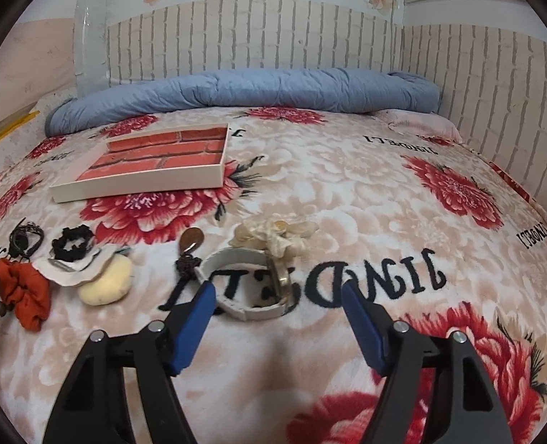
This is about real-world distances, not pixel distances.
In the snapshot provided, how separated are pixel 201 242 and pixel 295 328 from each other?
0.13 m

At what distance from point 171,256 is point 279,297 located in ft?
0.39

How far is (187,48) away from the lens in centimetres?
88.6

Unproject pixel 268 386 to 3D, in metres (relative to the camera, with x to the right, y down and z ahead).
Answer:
(-0.004, 0.105, 0.113)

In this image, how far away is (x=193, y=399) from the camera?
9.9 cm

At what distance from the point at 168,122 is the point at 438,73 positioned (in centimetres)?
124.4

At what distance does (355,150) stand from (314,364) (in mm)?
435

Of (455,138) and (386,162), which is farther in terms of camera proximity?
(455,138)

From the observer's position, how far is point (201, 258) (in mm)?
204

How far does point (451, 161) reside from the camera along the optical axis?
19.96 inches

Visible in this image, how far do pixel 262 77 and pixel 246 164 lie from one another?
623mm

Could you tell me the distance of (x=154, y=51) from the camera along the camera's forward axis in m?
0.85

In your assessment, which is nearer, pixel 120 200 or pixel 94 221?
pixel 94 221

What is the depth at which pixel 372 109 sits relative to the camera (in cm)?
76.4

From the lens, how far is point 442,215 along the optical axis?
0.27 m

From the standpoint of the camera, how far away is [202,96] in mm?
726

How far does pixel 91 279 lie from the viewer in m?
0.12

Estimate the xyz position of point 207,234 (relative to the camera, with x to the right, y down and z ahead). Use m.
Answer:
(-0.071, 0.013, 0.231)

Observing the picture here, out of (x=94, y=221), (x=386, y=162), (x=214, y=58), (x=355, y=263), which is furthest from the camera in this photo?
(x=214, y=58)

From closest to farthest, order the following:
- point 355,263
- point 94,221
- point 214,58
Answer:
point 355,263 < point 94,221 < point 214,58

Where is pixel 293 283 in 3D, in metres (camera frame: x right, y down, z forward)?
(0.017, 0.052, 0.182)

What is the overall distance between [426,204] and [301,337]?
0.962 ft
